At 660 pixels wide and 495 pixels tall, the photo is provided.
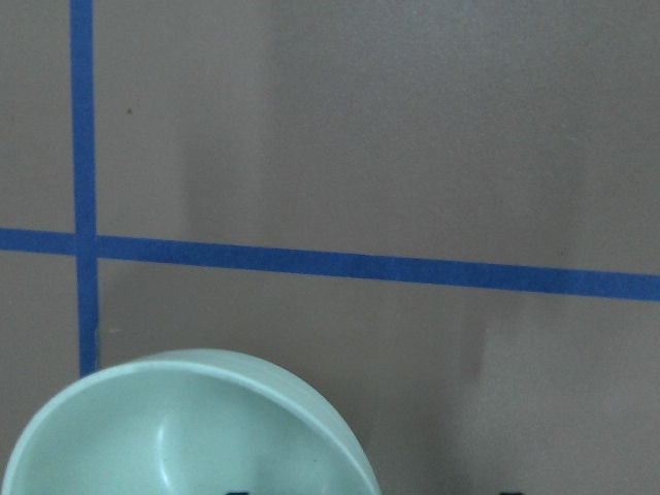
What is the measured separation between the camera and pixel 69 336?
214mm

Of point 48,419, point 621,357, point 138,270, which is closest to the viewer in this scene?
point 48,419

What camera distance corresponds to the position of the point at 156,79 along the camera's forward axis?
0.191 metres

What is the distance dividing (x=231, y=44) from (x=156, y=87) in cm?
3.5

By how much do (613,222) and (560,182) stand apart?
24 millimetres

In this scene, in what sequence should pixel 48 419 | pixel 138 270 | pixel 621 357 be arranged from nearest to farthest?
pixel 48 419 → pixel 621 357 → pixel 138 270

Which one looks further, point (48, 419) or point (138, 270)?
point (138, 270)

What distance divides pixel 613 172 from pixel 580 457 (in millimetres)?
113

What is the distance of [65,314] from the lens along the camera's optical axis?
0.696 feet

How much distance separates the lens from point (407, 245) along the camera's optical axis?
0.187 meters

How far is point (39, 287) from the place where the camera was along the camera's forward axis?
0.696ft

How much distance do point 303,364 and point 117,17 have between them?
160 millimetres

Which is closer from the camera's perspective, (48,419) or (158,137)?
(48,419)

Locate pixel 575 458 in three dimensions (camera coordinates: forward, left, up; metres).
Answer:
(0.190, -0.099, -0.085)

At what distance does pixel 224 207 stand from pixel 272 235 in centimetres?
2.3

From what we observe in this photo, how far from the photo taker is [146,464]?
195 mm

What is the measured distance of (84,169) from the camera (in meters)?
0.201

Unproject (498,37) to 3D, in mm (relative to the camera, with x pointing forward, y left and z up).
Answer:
(171, -61, 75)

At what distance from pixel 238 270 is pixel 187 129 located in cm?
6.1

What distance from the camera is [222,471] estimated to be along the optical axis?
0.198 meters

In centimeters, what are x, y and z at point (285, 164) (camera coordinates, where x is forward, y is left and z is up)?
(18.9, 1.8, 3.2)

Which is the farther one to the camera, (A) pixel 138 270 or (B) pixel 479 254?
(A) pixel 138 270

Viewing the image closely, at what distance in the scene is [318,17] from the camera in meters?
0.179
